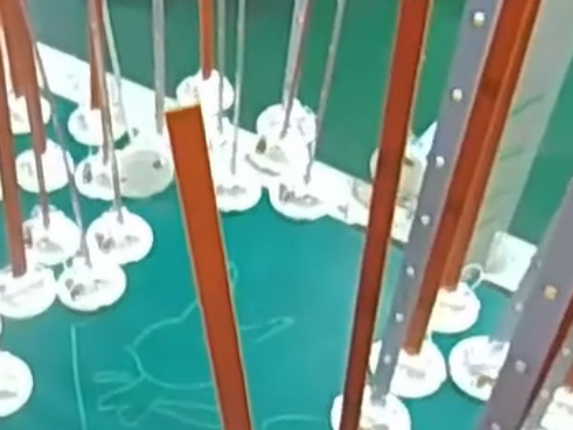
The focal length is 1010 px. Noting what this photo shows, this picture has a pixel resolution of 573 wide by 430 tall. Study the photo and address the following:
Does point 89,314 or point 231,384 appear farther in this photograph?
point 89,314

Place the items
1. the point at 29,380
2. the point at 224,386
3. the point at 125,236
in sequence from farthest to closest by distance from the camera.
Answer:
the point at 125,236, the point at 29,380, the point at 224,386

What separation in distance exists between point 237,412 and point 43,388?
0.241 meters

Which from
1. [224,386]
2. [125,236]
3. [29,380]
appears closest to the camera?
[224,386]

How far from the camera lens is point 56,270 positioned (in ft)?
1.885

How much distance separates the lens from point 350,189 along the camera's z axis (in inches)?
25.52

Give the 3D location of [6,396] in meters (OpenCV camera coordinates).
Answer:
(-0.145, 0.094, 0.511)

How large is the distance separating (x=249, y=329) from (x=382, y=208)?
236 millimetres

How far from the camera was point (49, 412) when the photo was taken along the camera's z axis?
0.523m

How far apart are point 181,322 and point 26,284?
0.091m

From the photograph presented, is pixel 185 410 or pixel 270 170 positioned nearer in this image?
pixel 185 410

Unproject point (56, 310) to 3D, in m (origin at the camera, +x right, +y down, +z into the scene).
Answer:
(-0.130, 0.054, 0.563)

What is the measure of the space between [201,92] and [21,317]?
0.702 feet

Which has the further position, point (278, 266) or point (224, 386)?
point (278, 266)

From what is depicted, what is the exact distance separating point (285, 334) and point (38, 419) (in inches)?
5.69

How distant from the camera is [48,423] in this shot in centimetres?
51.9

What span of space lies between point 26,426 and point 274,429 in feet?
0.427

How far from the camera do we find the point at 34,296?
22.17 inches

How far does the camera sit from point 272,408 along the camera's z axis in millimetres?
542

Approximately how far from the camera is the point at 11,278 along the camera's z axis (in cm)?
56.2

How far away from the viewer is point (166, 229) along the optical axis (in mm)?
607

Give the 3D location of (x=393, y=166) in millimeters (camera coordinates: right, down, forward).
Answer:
(34, -16, 335)

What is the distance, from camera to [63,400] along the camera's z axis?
1.737 feet
